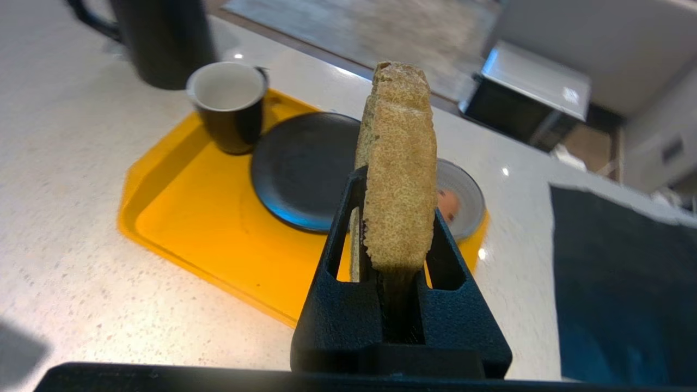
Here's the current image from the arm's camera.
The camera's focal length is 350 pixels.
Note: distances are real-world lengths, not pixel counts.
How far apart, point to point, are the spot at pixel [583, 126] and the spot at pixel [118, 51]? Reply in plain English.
Going straight from the spot at pixel [583, 126] to the spot at pixel [118, 51] covers 2.203 metres.
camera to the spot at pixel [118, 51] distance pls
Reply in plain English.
The scene depth at the spot at pixel [118, 51] is 0.580 metres.
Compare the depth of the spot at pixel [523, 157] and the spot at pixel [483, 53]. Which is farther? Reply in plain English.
Between the spot at pixel [523, 157] and the spot at pixel [483, 53], the more distant from the lens is the spot at pixel [483, 53].
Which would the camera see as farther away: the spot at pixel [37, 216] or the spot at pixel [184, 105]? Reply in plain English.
Between the spot at pixel [37, 216] and the spot at pixel [184, 105], the one lying at greater depth is the spot at pixel [184, 105].
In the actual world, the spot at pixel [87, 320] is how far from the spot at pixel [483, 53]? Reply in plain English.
Between the spot at pixel [87, 320] and the spot at pixel [483, 53], the distance is 2.014 metres.
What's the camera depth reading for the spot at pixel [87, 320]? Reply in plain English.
The estimated depth of the spot at pixel [87, 320] from the camera is 0.361 metres.
